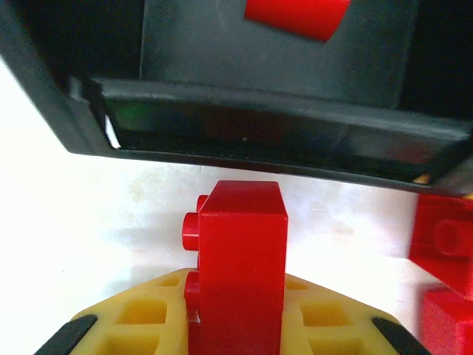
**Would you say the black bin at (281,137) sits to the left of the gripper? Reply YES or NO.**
NO

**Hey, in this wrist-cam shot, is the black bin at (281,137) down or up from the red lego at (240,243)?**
up

